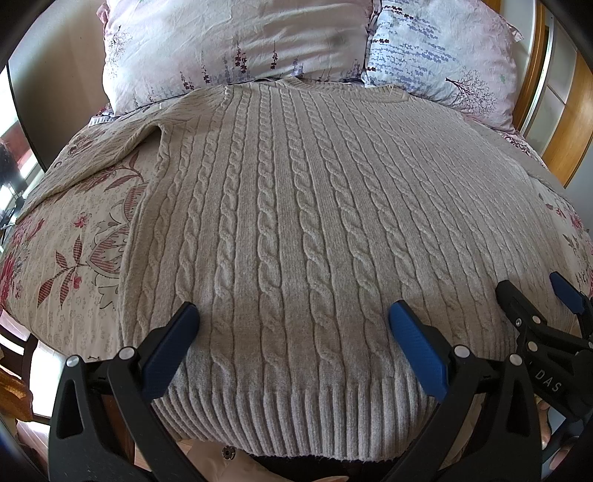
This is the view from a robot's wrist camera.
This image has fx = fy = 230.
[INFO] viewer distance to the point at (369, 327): 0.104 metres
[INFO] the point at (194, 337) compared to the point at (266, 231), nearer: The point at (194, 337)
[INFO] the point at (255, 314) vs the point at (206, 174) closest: The point at (255, 314)
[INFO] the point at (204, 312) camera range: 0.109 metres
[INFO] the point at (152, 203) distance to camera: 0.147 metres
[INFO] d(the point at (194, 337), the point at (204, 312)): 0.015 metres
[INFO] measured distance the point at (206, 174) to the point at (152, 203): 0.050 metres
